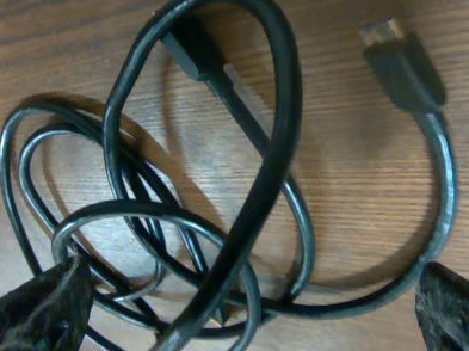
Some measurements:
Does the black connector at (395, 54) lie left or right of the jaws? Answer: Should be right.
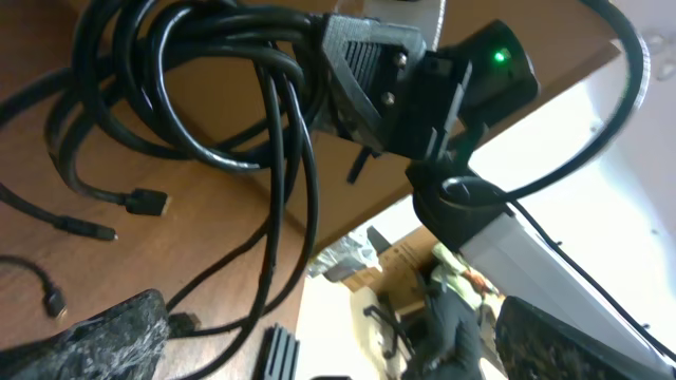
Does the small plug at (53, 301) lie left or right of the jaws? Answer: Should be left.
